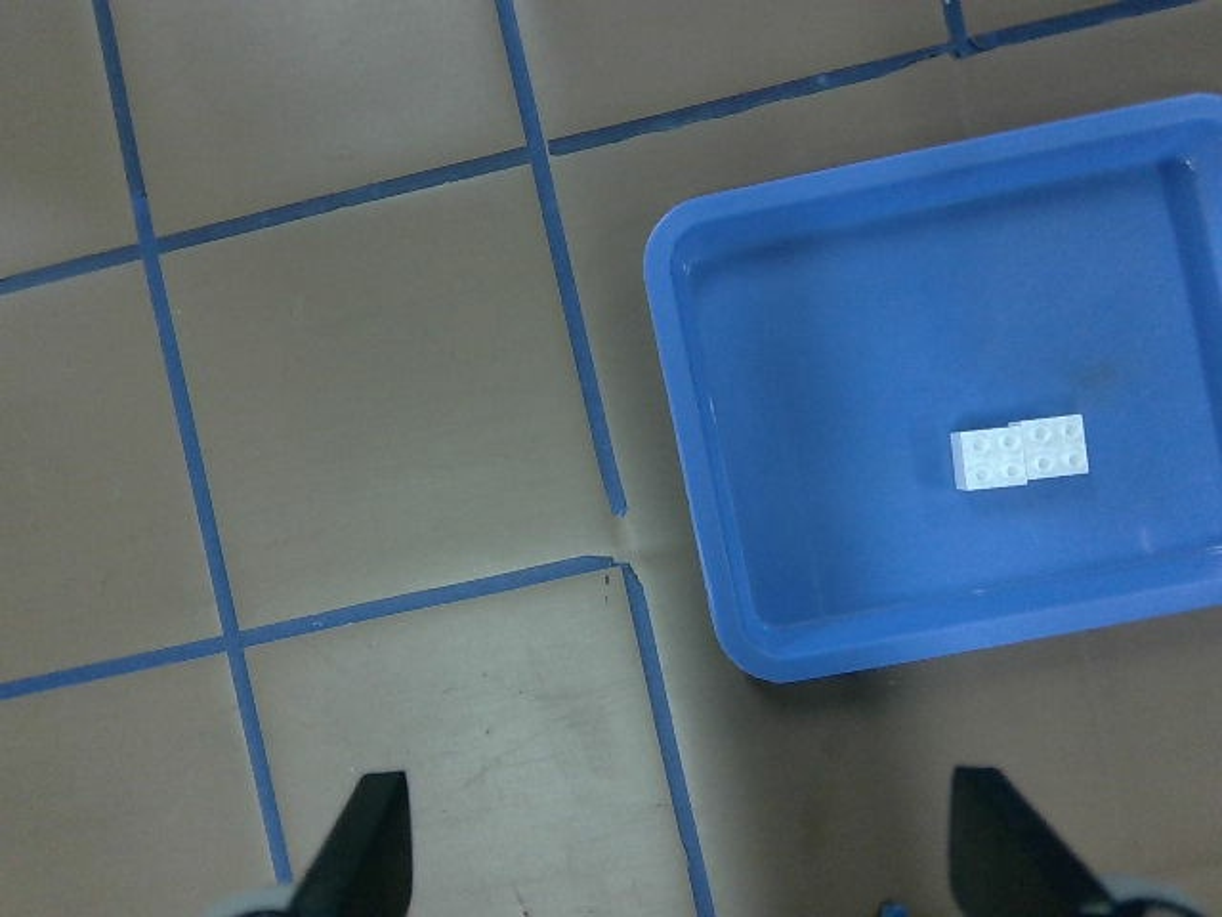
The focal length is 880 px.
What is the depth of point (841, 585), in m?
0.503
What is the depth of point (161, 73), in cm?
53.0
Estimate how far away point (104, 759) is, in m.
0.532
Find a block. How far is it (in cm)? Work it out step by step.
Position in the image: (986, 457)
Endpoints: (953, 462), (1023, 455)
Apparent span = sqrt((1023 - 953)^2 + (462 - 455)^2) = 70 px
Actual span: about 3.6 cm
Depth = focal length * actual span / apparent span = 880 * 3.6 / 70 = 45.3 cm
